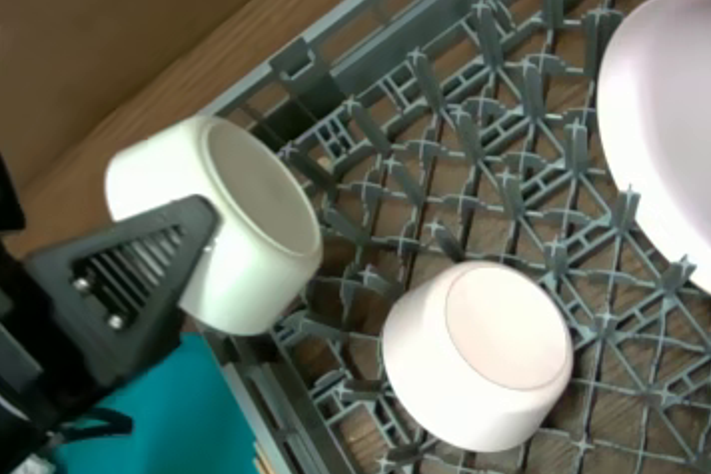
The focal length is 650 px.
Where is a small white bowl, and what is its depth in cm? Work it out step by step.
Location: (476, 341)
Edges: (406, 297), (548, 410)
Apparent size = sqrt((548 - 406)**2 + (410 - 297)**2) = 181 px
True size ~ 10.6 cm
Distance = focal length * true size / apparent size = 650 * 10.6 / 181 = 38.1 cm
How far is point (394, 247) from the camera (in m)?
0.493
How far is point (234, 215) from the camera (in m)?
0.287
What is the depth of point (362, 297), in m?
0.498
